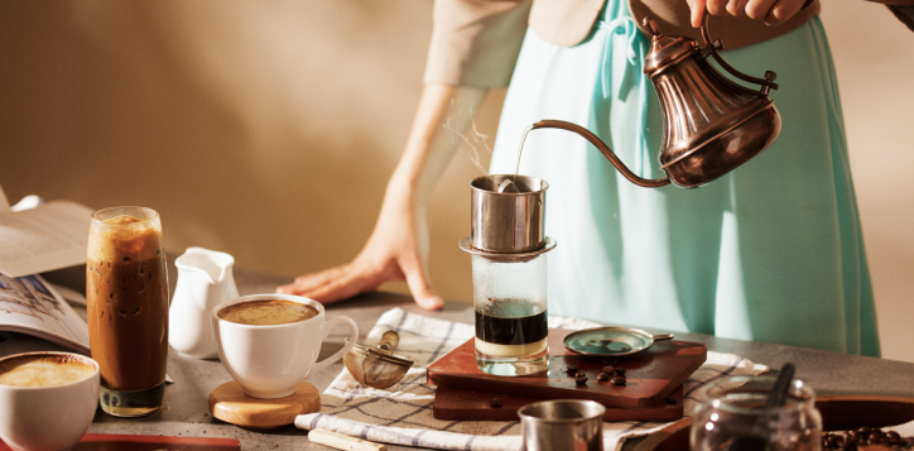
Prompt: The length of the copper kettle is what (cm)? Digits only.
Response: 21.0

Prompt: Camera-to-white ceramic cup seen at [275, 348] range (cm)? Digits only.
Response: 112.4

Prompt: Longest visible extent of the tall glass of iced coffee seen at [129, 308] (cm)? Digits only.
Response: 19.2

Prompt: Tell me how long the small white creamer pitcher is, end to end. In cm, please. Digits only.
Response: 11.2

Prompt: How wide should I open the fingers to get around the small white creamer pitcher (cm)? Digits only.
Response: 6.6

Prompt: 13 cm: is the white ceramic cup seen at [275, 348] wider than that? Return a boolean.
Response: false

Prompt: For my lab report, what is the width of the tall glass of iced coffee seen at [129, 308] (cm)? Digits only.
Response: 7.3

